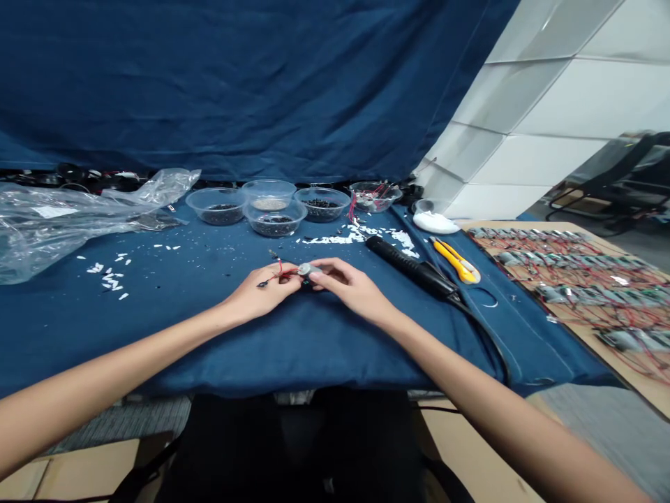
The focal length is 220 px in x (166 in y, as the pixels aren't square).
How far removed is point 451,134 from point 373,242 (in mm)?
445

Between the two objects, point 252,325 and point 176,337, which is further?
point 252,325

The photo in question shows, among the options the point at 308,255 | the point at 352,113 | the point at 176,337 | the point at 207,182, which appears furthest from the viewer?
the point at 207,182

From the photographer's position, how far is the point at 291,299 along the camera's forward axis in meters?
0.344

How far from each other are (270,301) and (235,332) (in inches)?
3.74

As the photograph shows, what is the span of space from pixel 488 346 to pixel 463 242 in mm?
318

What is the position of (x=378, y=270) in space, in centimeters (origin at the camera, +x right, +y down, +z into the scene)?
(8.2, 4.9, 45.4)

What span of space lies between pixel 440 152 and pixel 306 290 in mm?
622

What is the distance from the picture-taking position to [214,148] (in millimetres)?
518

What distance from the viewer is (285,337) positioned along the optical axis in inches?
11.59

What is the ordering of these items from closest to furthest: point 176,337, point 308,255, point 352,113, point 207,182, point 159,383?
1. point 176,337
2. point 159,383
3. point 308,255
4. point 352,113
5. point 207,182

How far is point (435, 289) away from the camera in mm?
419

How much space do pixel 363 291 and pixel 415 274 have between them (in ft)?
0.592

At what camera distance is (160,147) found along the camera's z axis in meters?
0.489

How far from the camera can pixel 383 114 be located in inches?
20.74

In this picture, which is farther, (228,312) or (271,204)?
(271,204)

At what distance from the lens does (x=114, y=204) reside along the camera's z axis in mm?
414

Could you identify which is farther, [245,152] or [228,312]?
[245,152]

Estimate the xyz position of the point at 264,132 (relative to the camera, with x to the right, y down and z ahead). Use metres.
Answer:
(-0.176, -0.395, 0.524)

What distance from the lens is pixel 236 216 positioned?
496mm

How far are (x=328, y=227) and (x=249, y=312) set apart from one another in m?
0.357

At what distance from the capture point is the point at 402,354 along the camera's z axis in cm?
31.8

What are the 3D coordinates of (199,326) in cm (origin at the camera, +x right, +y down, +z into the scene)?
(-14.1, 10.4, 20.7)
